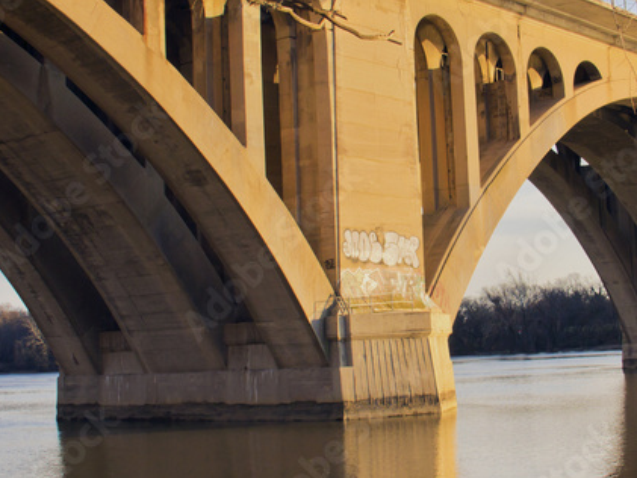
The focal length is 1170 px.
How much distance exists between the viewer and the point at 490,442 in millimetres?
17742

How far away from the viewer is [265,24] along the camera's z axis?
24.7 meters

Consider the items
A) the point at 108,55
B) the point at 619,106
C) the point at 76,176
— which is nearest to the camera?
the point at 108,55

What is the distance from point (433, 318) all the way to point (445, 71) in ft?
22.4

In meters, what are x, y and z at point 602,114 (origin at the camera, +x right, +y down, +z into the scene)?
(9.27, -4.08, 37.69)

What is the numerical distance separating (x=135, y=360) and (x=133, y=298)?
2.18 metres

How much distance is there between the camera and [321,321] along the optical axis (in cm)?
2226

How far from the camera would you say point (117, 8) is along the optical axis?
2144 cm

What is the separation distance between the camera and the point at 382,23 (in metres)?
24.5

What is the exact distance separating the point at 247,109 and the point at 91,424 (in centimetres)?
912

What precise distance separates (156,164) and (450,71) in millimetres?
8828

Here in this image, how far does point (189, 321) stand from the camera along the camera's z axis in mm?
24040

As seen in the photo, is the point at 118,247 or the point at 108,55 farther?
the point at 118,247

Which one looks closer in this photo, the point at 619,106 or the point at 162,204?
the point at 162,204

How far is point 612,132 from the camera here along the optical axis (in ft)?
127

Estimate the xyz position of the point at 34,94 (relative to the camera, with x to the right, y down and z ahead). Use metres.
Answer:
(-5.01, -2.55, 21.25)

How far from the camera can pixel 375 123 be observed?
23.6 metres

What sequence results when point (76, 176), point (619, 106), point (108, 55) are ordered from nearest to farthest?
point (108, 55) → point (76, 176) → point (619, 106)

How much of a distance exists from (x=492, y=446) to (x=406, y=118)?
9.05m

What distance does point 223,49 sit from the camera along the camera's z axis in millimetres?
22357

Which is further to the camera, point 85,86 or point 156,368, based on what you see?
point 156,368

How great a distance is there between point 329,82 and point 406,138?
229 centimetres

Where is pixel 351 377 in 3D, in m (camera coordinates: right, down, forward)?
(0.64, 2.62, 22.23)
